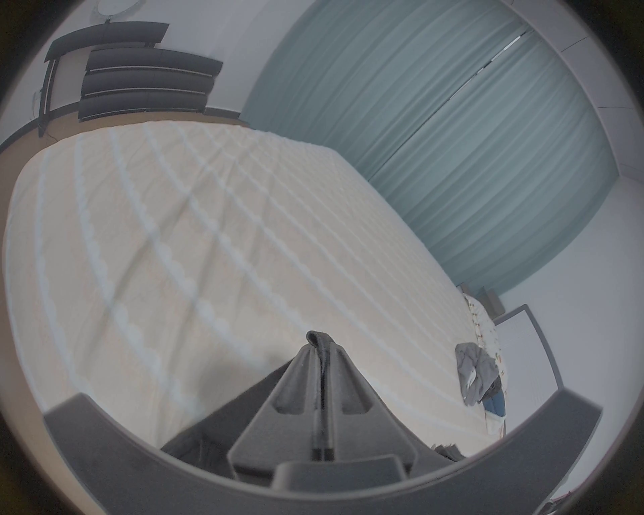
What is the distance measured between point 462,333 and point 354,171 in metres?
1.133

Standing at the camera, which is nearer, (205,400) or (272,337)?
(205,400)

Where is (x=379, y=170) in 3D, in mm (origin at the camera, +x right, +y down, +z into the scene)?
(488, -737, 1330)

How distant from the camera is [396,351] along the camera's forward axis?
1.008 feet

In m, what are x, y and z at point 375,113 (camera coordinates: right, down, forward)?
(0.442, -1.192, 1.141)

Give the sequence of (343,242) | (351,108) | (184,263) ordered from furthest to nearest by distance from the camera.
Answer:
(351,108)
(343,242)
(184,263)

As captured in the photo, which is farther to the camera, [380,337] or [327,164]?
[327,164]

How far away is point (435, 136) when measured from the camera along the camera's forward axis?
1.032 m

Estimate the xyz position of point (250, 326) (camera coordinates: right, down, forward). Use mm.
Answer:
(-82, 80, 185)

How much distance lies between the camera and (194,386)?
116 mm

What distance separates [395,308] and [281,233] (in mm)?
317

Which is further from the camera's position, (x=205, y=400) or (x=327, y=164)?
(x=327, y=164)

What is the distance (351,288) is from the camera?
1.103 ft

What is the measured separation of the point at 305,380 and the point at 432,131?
1662 mm

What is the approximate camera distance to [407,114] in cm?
104.5

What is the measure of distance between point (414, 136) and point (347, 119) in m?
0.579

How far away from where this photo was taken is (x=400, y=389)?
25.5 cm

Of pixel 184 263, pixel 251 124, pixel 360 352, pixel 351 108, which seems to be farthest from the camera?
pixel 251 124

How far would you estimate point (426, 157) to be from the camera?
113.3cm

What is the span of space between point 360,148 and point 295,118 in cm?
76.6

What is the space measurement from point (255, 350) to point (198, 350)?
6.1 cm

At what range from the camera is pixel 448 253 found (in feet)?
4.503

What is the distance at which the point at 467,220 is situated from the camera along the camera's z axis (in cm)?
118.5
